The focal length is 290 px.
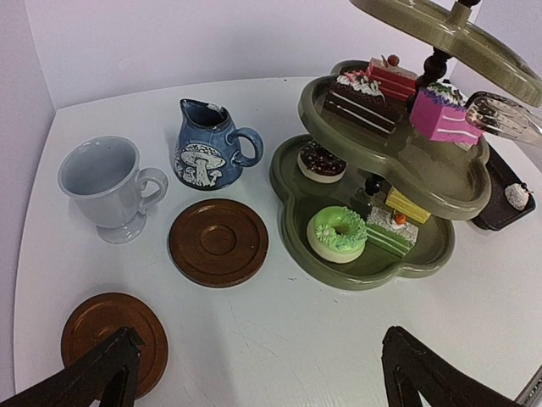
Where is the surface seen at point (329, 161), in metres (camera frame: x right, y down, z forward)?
(0.090, -0.049, 0.375)

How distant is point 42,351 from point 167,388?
139mm

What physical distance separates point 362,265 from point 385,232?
4.7 cm

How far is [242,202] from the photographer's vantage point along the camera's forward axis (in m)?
0.36

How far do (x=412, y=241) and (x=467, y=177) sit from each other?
0.330 feet

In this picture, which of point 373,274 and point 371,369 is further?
point 373,274

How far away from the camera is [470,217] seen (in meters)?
0.21

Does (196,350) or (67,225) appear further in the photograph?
(67,225)

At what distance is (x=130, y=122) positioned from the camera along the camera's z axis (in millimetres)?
445

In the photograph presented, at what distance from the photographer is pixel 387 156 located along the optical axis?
222 millimetres

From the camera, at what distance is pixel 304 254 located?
30.6 centimetres

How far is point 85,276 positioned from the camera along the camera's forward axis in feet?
0.88

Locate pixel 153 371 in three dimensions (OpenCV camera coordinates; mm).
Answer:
(-97, 155, 214)

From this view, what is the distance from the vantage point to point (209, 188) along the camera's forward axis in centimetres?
36.2

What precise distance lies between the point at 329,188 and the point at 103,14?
0.48 meters

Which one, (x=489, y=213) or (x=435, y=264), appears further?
(x=489, y=213)

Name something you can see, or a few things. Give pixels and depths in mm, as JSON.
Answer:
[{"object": "pink slice", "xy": [440, 114], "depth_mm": 198}, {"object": "green doughnut", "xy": [338, 233], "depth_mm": 308}, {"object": "white mug", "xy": [102, 182], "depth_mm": 289}, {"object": "blue-and-white pot", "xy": [206, 148], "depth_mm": 328}]

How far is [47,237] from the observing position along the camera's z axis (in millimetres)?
289
